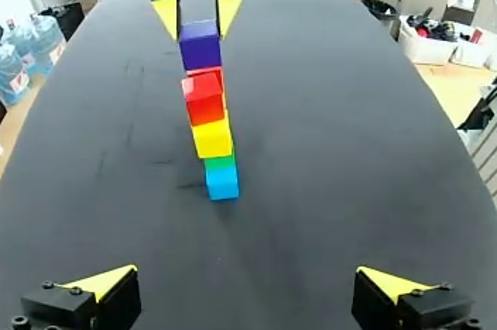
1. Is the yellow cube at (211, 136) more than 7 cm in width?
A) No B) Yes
A)
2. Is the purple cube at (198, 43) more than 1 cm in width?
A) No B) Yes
B)
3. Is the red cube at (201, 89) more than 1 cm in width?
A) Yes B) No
A)
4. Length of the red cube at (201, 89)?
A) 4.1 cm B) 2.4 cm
A)
